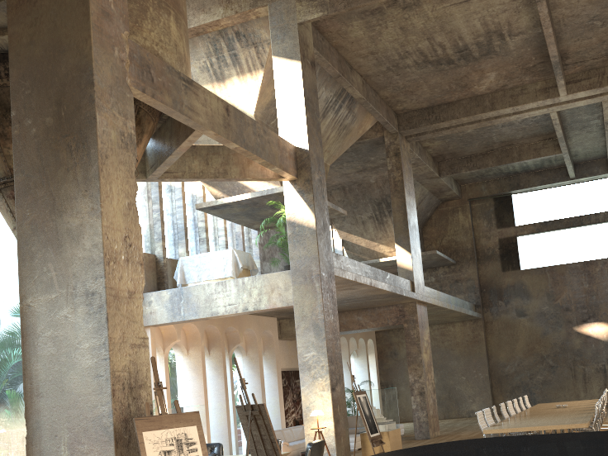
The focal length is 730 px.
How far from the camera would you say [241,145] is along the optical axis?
40.1ft

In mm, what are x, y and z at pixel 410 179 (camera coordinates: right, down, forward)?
(3204, -1429, 21845)

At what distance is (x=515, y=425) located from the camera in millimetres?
11582

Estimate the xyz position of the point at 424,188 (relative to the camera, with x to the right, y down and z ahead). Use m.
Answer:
(4.54, -1.47, 27.53)

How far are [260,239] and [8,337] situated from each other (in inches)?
1425

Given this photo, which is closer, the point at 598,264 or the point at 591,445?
the point at 591,445

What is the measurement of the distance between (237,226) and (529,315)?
43.9 ft

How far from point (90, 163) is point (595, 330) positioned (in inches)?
943

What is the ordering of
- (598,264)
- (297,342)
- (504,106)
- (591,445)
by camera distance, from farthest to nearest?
(598,264) → (504,106) → (297,342) → (591,445)

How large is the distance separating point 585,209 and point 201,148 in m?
46.9

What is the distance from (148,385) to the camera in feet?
24.2

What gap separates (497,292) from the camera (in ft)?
94.0

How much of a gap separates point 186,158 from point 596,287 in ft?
63.1

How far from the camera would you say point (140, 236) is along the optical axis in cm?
773

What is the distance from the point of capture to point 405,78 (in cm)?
1912

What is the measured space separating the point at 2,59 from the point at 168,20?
93.3 inches

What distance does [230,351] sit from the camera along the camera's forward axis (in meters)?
19.2

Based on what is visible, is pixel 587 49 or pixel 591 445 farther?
pixel 587 49

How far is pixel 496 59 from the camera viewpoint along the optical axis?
1841cm

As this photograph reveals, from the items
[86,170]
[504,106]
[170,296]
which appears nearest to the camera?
[86,170]

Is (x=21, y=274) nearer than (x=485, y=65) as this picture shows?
Yes

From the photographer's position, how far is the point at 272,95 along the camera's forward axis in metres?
16.8

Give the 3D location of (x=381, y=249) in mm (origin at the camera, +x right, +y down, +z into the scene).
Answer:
(2980, 819, 27939)
